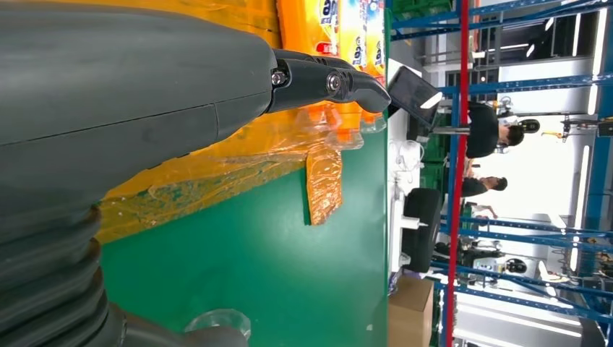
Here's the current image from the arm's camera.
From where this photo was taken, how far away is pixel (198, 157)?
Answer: Estimated at 30.6 cm.
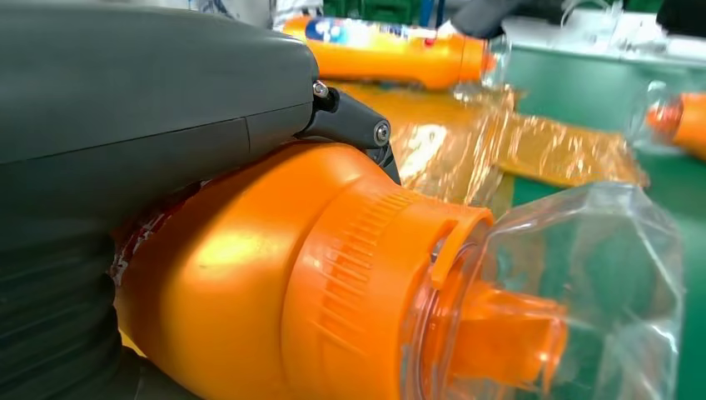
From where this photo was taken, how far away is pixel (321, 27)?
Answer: Estimated at 47.4 cm.
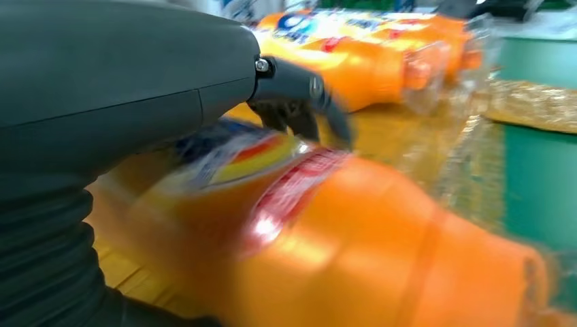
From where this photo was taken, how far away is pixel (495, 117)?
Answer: Estimated at 29.4 cm.
